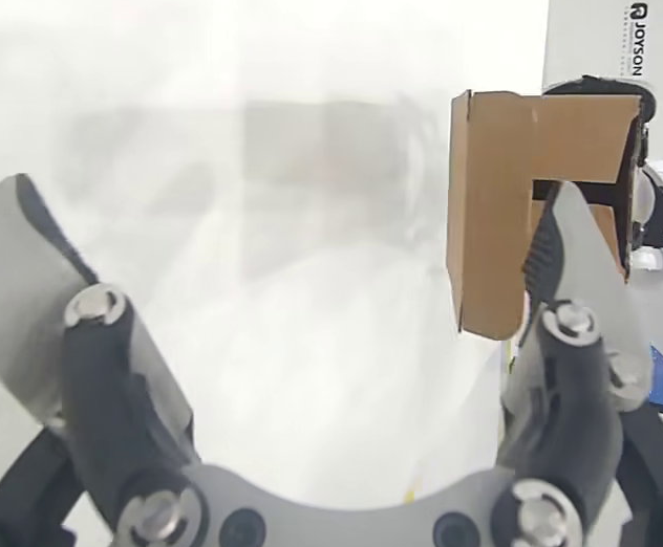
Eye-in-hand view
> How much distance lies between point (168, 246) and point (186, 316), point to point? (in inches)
1.2 inches.
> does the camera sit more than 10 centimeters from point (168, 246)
Yes.
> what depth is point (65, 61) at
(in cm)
13.1 centimeters.
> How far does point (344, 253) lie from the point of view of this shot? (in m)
0.292 meters.
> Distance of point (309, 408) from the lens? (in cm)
29.7 centimeters.
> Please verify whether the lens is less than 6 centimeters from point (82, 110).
No.
